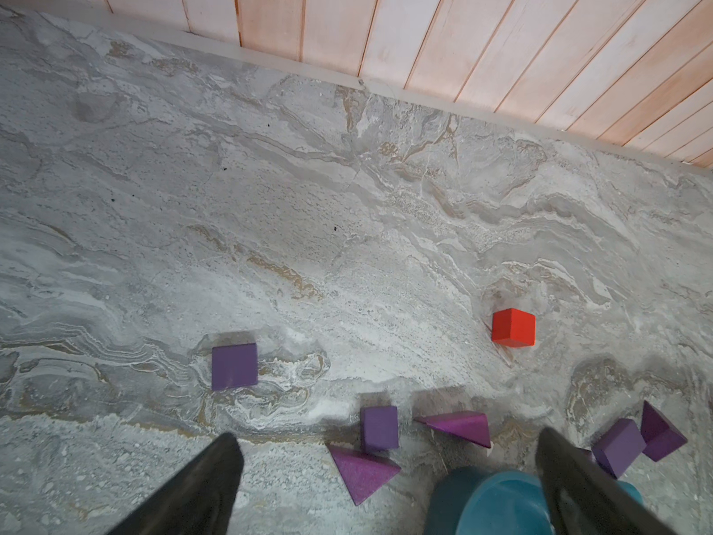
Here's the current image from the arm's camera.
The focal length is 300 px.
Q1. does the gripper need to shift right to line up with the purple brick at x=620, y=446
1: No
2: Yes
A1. 2

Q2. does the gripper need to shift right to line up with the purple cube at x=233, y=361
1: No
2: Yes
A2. 1

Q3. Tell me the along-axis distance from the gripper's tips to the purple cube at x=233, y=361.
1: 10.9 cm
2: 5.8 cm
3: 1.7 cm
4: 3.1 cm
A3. 1

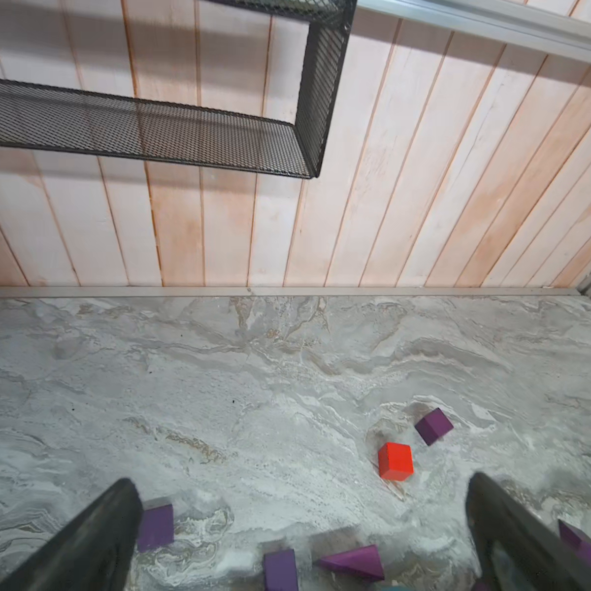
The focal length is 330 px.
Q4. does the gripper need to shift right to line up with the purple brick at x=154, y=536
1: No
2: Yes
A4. 1

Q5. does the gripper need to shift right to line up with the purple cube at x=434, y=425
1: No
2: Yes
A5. 2

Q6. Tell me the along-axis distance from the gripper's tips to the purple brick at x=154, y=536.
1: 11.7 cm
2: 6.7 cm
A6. 1

